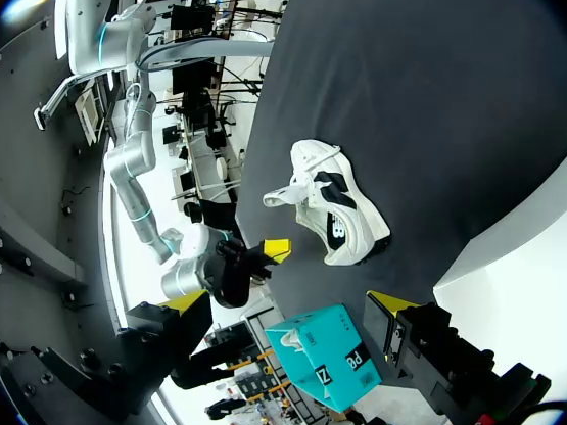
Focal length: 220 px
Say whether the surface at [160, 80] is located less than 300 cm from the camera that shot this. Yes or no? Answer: No.
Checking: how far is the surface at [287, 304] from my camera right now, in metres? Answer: 0.913 m.
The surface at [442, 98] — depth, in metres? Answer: 0.202 m.
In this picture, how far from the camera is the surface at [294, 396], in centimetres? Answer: 251.4 cm.
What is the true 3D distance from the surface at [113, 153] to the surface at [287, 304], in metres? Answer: 0.922 m.
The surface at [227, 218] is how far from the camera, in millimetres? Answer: 2638 mm.
